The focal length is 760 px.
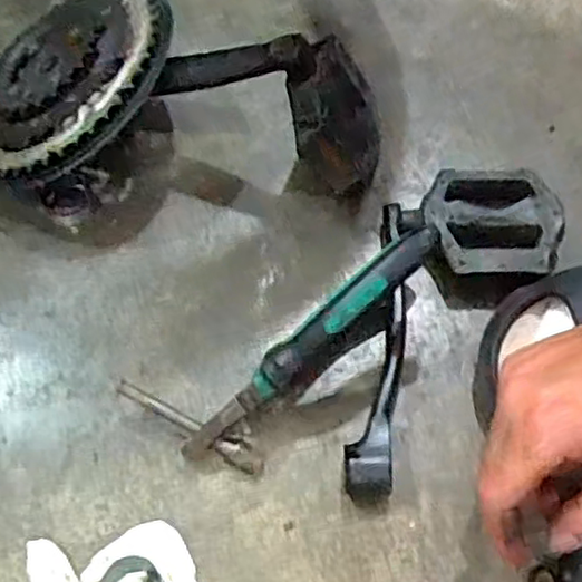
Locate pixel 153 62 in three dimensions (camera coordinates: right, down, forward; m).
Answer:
(-0.089, -0.147, 0.490)

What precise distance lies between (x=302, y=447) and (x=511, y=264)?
18.1cm

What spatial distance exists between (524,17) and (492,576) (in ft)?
1.489

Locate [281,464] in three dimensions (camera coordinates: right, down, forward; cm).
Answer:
(-0.5, 10.5, 46.6)

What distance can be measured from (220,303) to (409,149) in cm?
19.2

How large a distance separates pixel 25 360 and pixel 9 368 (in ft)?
0.034

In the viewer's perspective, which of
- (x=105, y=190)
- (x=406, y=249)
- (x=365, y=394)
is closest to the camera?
(x=406, y=249)

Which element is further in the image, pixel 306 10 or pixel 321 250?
pixel 306 10

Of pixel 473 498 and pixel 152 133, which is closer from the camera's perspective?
pixel 473 498

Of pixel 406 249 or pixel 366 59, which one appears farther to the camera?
pixel 366 59

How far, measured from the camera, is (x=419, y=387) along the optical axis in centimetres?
48.8

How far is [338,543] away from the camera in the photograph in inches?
17.62

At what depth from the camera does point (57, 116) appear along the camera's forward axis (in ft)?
1.610

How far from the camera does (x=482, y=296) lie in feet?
1.665

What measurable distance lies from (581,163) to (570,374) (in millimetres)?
249

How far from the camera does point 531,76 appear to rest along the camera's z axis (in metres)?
0.604

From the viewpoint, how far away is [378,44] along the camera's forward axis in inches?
24.99

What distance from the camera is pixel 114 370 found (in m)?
0.490

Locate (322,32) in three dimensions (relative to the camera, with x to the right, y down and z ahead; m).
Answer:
(0.027, -0.217, 0.628)

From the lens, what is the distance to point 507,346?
47.6 cm

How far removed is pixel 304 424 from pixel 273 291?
0.094 metres

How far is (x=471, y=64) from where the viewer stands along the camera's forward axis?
0.609 m

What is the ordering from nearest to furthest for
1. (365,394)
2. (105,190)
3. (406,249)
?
1. (406,249)
2. (365,394)
3. (105,190)
